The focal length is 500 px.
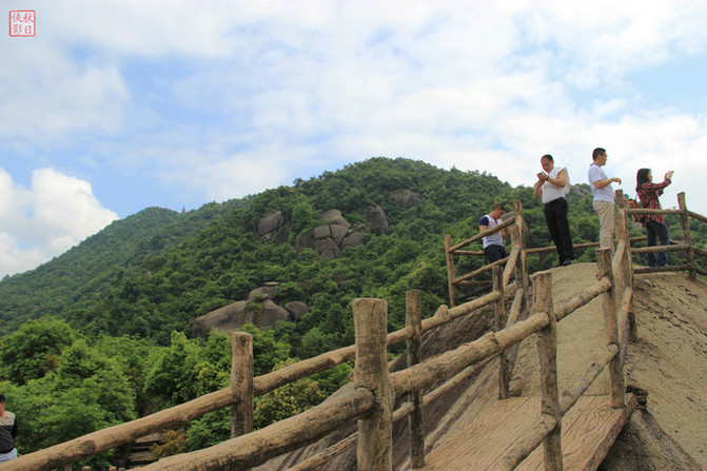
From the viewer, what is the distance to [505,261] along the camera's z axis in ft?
20.5

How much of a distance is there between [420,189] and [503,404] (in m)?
53.8

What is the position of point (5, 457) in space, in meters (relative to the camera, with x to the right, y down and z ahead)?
(-2.93, 1.87, 4.23)

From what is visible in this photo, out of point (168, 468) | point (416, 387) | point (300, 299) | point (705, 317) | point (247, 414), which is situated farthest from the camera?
point (300, 299)

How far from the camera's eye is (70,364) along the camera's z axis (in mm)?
19359

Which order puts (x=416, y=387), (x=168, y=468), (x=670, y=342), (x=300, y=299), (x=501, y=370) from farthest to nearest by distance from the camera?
(x=300, y=299), (x=670, y=342), (x=501, y=370), (x=416, y=387), (x=168, y=468)

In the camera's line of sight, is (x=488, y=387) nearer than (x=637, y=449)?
No

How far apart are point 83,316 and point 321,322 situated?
62.7 ft

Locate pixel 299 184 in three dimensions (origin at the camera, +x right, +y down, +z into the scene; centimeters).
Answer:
(-643, -605, 6009)

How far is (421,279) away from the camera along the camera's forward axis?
28.8 meters

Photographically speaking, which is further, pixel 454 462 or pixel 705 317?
pixel 705 317

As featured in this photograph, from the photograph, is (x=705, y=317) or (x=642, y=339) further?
(x=705, y=317)

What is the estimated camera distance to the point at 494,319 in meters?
5.54

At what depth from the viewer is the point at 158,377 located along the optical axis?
20625 mm

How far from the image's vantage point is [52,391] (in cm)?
1805

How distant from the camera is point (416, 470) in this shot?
3.28 m

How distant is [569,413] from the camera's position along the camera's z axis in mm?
3379

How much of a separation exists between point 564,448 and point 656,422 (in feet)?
2.98

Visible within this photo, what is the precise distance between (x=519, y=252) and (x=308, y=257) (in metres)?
39.6

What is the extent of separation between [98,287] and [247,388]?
55.5 meters

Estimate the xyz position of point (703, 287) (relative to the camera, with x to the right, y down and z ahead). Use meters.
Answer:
(5.06, 0.75, 7.27)

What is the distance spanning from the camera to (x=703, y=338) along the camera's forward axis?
17.6 feet

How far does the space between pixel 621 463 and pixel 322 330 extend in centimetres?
2841
